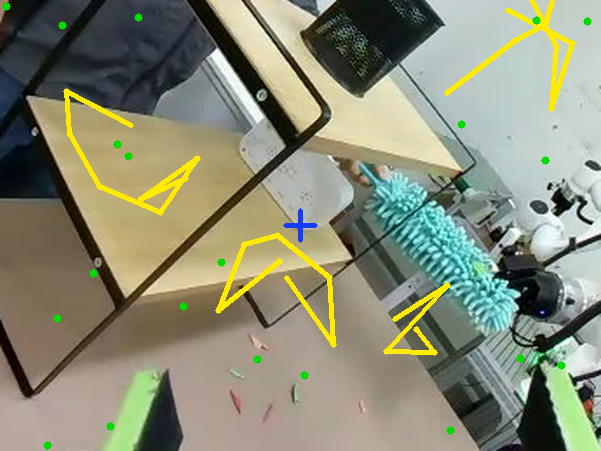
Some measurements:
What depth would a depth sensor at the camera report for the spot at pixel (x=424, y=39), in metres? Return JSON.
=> {"result_m": 0.514}
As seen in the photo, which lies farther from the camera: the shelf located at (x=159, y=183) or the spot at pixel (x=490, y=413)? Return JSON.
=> {"result": "spot at pixel (x=490, y=413)"}
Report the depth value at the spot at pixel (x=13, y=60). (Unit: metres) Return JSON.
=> {"result_m": 0.727}
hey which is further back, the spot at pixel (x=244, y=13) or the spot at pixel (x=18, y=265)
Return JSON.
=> {"result": "spot at pixel (x=18, y=265)"}
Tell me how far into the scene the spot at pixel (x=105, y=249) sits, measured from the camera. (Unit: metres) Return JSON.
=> {"result_m": 0.458}
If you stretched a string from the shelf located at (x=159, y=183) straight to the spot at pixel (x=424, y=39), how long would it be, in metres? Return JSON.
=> {"result_m": 0.270}
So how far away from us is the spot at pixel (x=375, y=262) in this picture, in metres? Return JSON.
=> {"result_m": 4.000}
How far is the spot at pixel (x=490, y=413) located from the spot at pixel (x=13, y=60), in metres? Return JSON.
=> {"result_m": 2.330}
